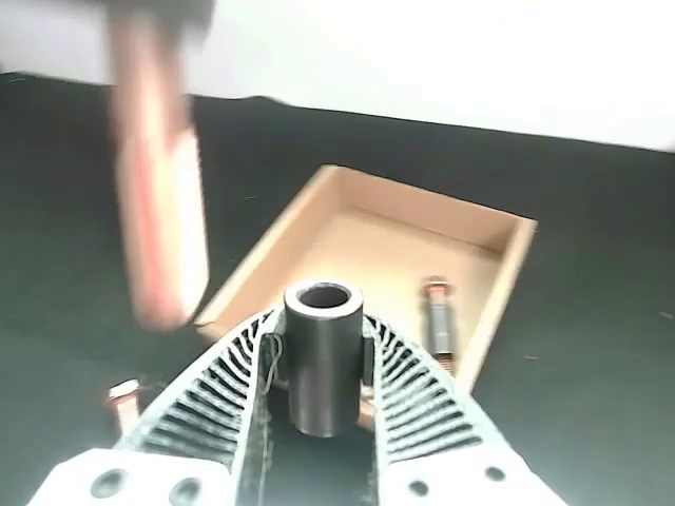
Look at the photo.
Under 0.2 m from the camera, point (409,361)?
yes

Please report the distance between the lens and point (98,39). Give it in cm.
Depth: 50.6 cm.

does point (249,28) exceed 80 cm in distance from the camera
no

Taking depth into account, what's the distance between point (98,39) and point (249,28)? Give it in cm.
Around 18.8 cm.

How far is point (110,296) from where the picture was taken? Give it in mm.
Maybe 368 mm.

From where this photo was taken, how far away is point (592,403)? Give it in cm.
Estimated at 27.0 cm.

